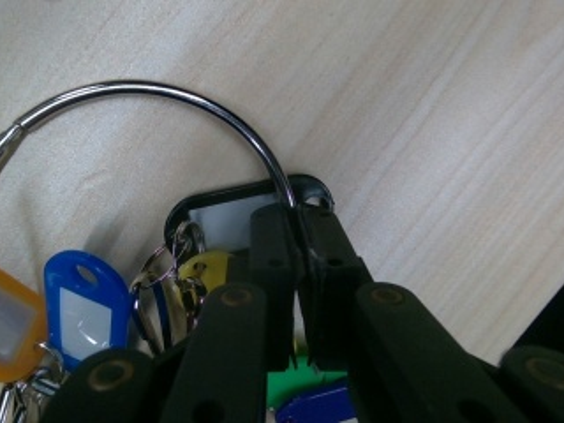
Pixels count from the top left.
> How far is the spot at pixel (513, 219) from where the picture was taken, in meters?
0.131 m.
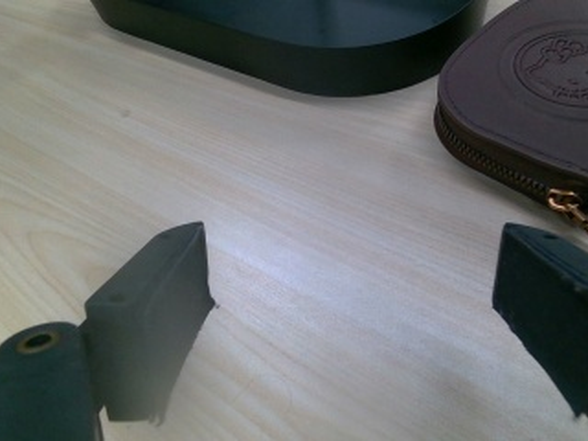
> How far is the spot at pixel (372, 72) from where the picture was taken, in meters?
0.194 m.
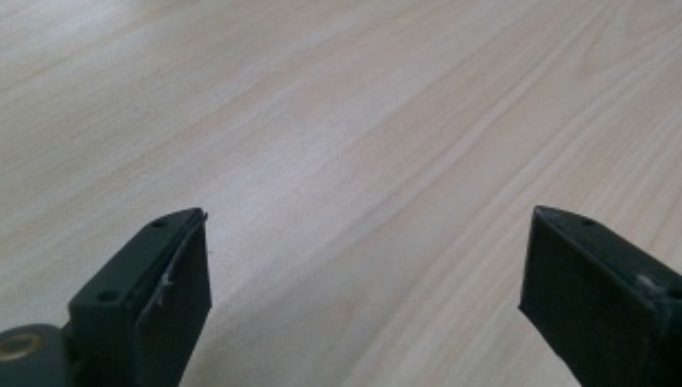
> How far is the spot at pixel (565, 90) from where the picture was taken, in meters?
0.194 m.
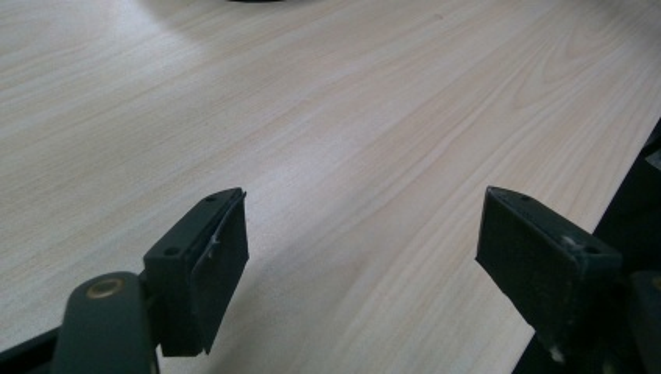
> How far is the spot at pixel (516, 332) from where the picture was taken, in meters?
0.138 m.
